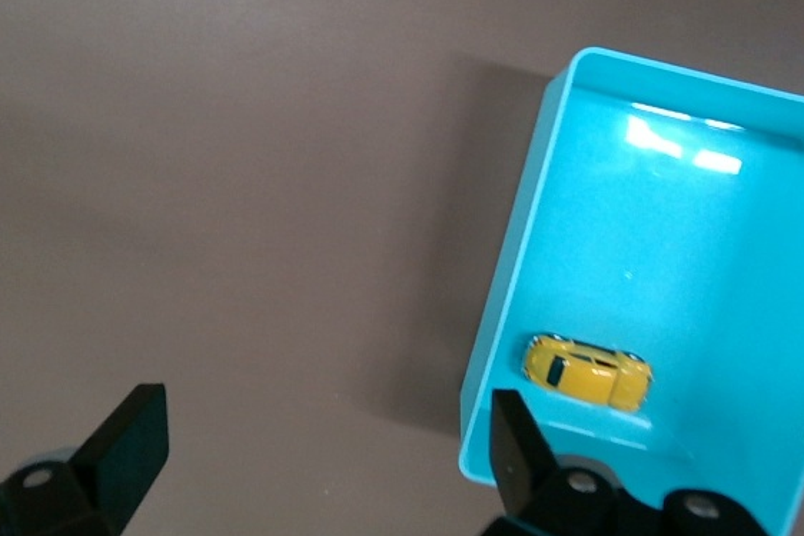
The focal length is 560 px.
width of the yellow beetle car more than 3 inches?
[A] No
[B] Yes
[A] No
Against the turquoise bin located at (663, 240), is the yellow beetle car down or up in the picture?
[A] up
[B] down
[B] down
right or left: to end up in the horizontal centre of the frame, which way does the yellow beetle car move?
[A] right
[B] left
[B] left
